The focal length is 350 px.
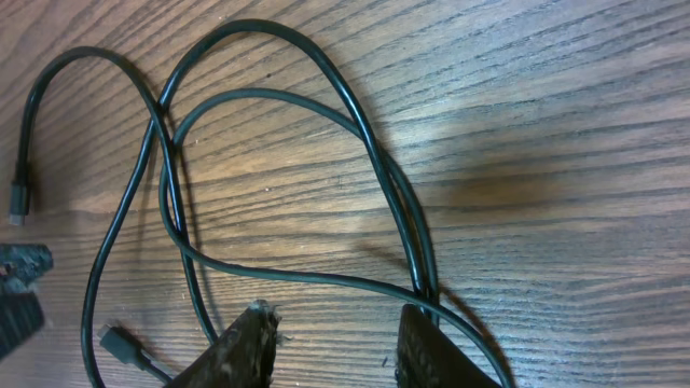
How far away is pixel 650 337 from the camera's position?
0.117 m

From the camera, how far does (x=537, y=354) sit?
13.1 cm

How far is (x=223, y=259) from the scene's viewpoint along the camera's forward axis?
18.1 cm

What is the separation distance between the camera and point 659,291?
11.4 cm

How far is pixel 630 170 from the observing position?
0.112 m

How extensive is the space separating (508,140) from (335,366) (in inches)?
4.96

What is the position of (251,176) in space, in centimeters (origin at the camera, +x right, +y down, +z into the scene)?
(-4.3, -0.8, 16.7)

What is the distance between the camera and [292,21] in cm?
14.8

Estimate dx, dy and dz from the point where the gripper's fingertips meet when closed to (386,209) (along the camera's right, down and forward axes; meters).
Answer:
(0.019, -0.028, 0.050)

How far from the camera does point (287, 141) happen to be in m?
0.157

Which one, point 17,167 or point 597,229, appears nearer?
point 597,229

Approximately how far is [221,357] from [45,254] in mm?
206

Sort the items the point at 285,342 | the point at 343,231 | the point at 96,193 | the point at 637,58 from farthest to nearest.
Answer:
1. the point at 96,193
2. the point at 285,342
3. the point at 343,231
4. the point at 637,58

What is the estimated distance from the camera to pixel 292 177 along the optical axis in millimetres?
159

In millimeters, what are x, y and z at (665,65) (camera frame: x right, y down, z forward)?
(98, -39, 105)

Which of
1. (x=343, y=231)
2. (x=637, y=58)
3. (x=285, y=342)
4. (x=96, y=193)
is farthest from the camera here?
(x=96, y=193)

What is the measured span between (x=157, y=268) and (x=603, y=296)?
21.3 cm

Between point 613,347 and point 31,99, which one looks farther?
point 31,99

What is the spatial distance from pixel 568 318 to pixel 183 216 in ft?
0.583

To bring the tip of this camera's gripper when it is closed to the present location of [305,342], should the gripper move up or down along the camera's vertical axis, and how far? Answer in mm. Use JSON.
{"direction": "down", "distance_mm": 38}

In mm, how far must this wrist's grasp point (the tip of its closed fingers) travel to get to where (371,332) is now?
68

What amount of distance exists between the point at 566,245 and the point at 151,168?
7.83 inches

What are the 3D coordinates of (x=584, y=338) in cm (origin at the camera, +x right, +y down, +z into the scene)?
(8.7, 5.3, 12.4)

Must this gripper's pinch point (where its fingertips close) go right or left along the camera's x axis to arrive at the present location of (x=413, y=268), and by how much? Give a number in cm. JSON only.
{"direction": "right", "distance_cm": 2.9}

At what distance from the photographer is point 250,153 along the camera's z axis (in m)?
0.165

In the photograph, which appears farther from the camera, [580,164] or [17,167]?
[17,167]

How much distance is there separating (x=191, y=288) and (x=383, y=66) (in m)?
0.149
